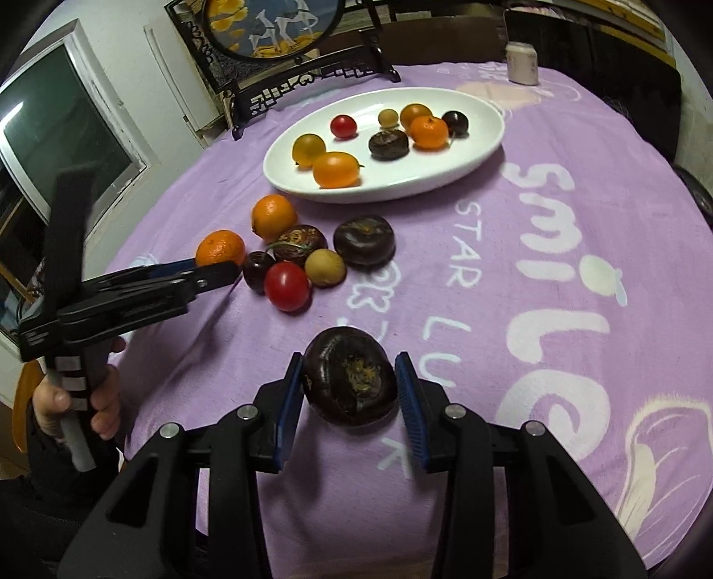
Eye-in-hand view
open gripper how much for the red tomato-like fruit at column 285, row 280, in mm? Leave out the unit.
29
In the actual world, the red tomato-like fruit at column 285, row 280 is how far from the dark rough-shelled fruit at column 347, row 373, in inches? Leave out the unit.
3.2
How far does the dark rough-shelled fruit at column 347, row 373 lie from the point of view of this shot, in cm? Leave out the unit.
10.6
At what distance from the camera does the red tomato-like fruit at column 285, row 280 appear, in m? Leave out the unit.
0.165
